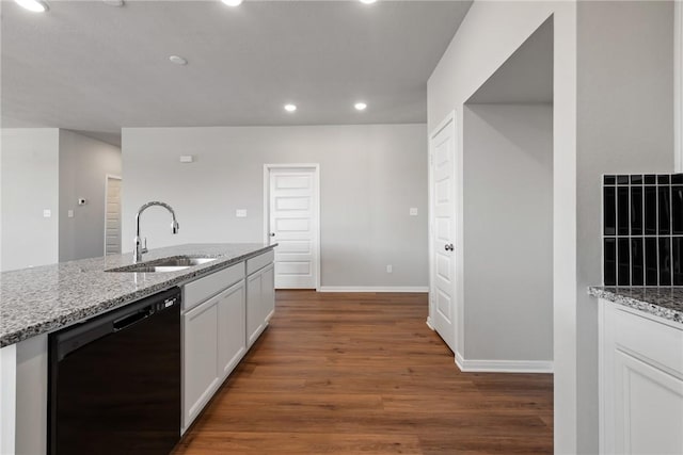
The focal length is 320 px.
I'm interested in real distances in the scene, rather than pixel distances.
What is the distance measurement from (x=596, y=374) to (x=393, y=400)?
1152mm

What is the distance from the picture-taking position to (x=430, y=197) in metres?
3.26

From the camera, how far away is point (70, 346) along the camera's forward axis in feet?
3.04

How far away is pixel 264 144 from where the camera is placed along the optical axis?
204 inches

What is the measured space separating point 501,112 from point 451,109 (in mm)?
406

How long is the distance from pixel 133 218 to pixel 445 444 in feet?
18.1

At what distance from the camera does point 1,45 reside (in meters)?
2.78

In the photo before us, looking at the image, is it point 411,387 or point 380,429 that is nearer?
point 380,429

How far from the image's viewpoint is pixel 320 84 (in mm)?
3596

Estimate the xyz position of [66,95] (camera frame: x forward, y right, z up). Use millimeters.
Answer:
(3914, -3352, 1614)

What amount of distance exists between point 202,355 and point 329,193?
361 cm

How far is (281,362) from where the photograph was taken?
8.38 ft

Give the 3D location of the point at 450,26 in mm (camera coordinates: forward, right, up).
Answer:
(2490, 849, 1565)

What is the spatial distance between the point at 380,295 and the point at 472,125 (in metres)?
3.05

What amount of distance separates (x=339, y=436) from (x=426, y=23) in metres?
2.86

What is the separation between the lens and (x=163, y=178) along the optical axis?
5.26 metres

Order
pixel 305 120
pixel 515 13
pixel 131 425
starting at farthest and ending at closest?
pixel 305 120, pixel 515 13, pixel 131 425

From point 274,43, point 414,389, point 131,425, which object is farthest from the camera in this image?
point 274,43

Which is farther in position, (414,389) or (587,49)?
(414,389)

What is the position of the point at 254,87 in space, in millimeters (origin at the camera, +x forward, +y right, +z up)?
(3695, -1001, 1610)

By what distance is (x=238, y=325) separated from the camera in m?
2.35

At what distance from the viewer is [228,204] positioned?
17.1ft
